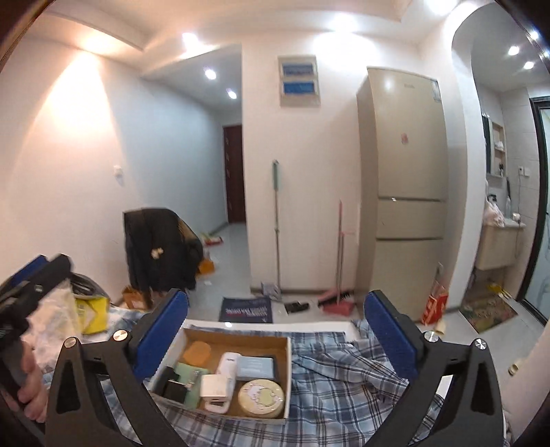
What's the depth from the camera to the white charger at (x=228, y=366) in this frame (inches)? 13.3 in
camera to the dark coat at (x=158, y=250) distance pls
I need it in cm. 138.3 cm
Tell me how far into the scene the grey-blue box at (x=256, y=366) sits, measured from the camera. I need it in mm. 321 mm
